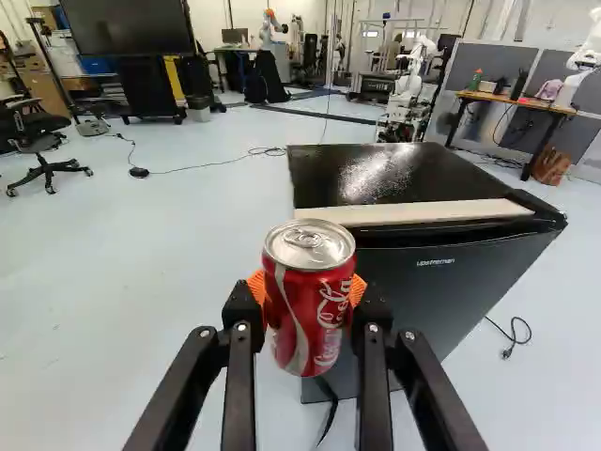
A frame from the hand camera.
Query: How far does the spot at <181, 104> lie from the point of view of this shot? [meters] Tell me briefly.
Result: Around 3.963 metres.
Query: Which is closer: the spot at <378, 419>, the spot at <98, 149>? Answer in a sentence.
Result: The closer one is the spot at <378, 419>.
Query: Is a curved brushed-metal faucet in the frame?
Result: No
